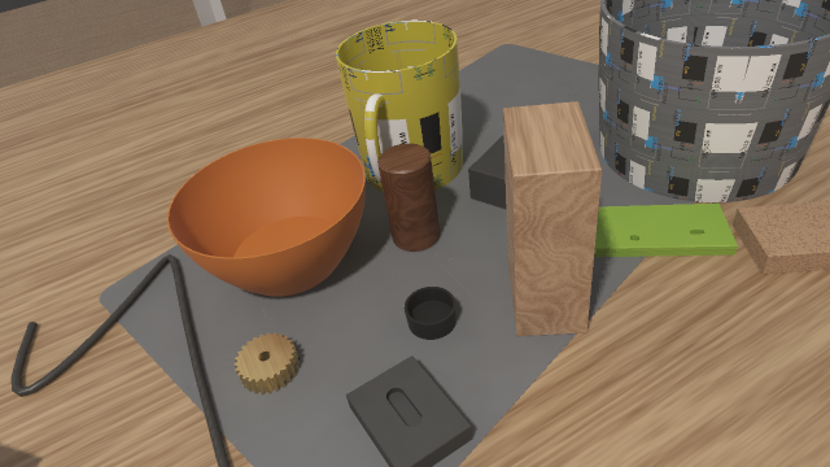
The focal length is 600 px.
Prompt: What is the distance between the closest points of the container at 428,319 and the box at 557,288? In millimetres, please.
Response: 38

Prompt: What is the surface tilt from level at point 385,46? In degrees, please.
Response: 89

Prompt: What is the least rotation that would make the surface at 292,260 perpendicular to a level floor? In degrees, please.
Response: 12

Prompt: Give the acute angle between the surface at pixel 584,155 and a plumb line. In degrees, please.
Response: 90

